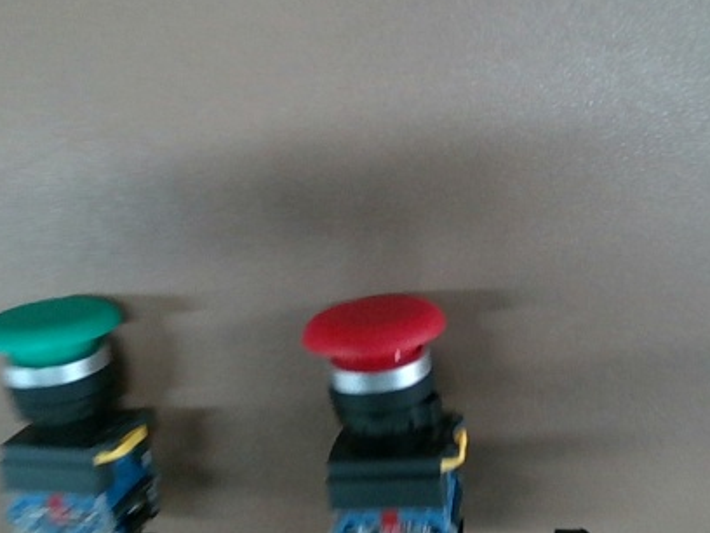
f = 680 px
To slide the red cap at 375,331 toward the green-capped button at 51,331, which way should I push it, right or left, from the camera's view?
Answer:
left
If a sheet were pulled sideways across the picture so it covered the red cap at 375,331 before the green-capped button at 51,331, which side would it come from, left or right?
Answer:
right
